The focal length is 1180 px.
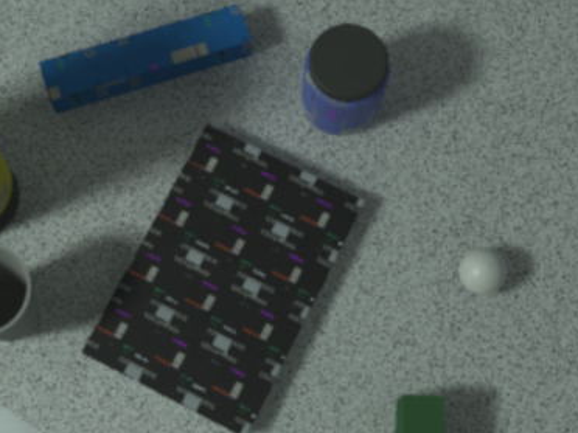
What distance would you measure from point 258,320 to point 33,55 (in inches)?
13.60

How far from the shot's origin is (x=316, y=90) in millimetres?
1054

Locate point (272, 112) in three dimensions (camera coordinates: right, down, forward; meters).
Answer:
(-0.016, -0.101, 1.140)

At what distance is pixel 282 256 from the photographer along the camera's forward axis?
1083mm

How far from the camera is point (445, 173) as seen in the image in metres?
1.131

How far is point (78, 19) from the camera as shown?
1157mm

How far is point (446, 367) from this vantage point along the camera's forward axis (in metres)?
1.086

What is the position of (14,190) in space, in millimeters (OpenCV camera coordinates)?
(-254, -24, 1087)

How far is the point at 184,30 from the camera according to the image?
1.115 metres

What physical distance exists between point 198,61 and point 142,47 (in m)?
0.055

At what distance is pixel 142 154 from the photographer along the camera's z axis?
112.5 cm

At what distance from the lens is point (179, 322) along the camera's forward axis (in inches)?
41.92

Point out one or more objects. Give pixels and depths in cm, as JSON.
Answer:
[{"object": "jar", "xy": [344, 79], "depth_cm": 103.8}, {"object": "book", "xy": [224, 280], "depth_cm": 107.5}]
